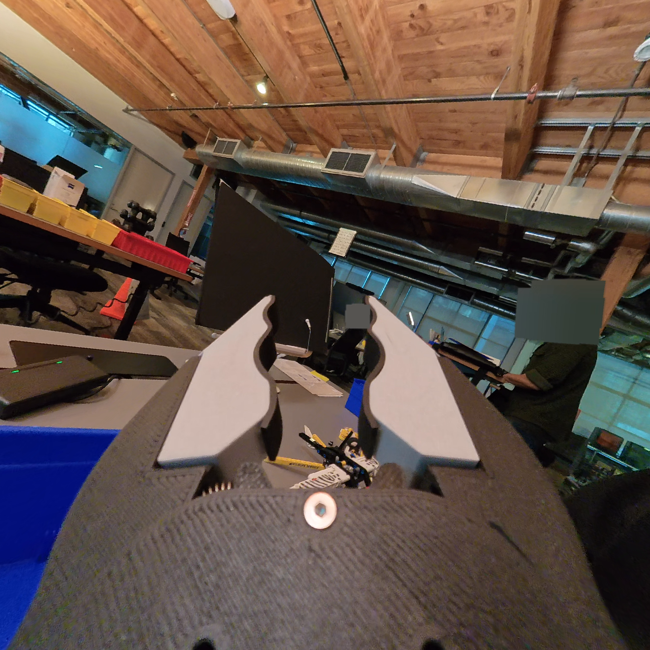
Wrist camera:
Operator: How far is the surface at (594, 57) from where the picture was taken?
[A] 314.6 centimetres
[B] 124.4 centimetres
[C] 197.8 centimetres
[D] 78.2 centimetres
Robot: C
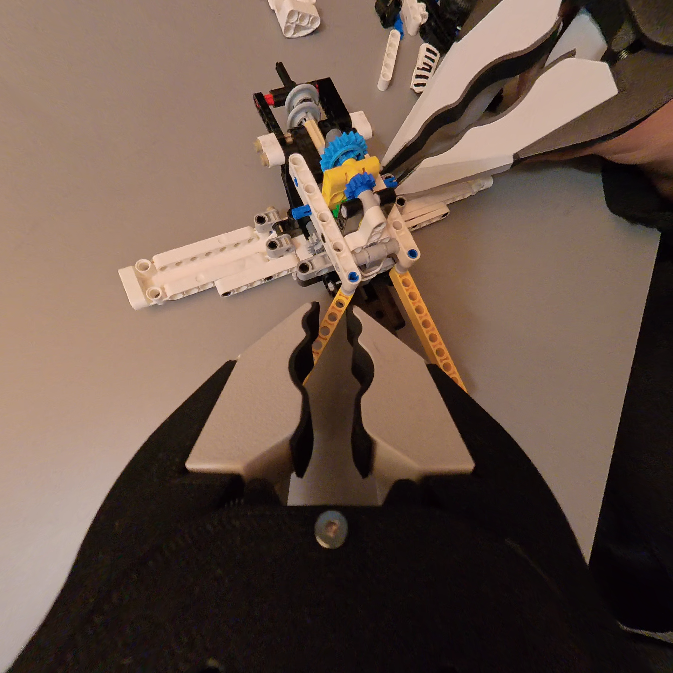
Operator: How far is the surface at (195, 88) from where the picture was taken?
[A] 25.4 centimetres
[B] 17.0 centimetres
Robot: B
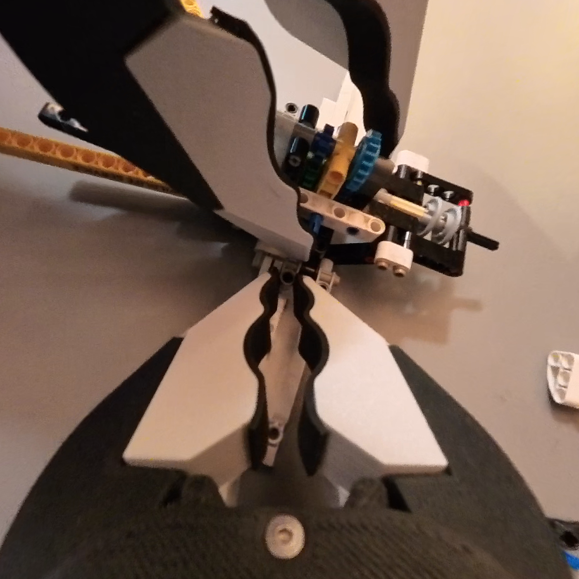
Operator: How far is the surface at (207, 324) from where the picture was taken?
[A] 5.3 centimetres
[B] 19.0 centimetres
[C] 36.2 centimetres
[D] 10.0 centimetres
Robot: D
